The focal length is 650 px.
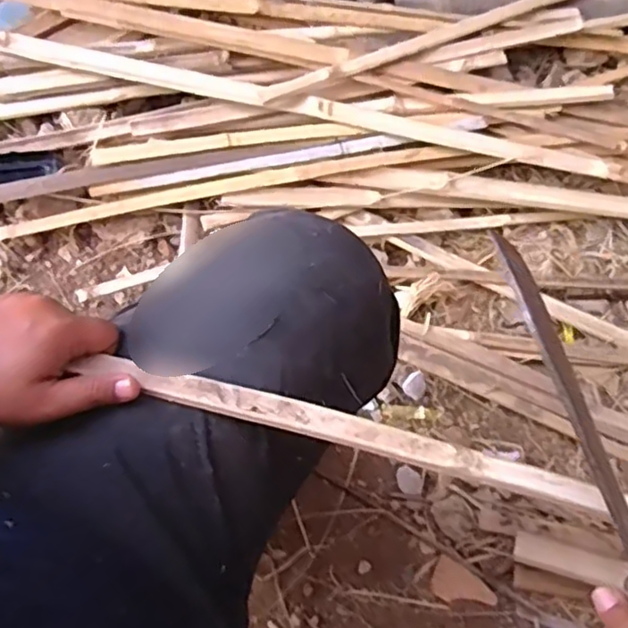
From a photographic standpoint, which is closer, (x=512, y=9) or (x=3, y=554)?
(x=3, y=554)

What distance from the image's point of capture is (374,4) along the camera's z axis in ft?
3.133

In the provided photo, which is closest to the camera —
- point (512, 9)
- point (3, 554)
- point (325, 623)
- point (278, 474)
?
point (3, 554)

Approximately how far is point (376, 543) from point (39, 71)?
2.520ft

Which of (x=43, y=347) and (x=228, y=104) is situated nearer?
(x=43, y=347)

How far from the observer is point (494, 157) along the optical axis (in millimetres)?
898

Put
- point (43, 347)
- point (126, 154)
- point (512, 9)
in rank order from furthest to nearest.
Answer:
point (512, 9)
point (126, 154)
point (43, 347)

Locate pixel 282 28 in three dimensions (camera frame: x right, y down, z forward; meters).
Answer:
(-0.046, -0.422, 0.948)

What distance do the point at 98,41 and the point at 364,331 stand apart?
2.197 feet

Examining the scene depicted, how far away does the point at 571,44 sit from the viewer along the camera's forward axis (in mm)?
975

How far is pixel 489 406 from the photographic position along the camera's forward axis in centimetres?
85.9

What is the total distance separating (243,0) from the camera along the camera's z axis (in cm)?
94.6

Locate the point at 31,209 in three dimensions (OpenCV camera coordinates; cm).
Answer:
(-38.8, -14.4, 88.2)

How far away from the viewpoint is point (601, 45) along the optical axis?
97.4 centimetres

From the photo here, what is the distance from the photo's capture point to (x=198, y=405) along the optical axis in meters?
0.439

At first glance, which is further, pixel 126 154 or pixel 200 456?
pixel 126 154

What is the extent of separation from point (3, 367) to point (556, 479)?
1.172ft

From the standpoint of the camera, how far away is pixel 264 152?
0.872 m

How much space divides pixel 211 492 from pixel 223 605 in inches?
3.15

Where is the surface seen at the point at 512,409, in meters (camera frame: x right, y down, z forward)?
(0.261, 0.125, 0.863)

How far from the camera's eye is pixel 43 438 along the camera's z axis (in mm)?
451

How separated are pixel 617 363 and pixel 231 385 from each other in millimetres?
615

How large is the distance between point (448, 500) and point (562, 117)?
55.8 cm
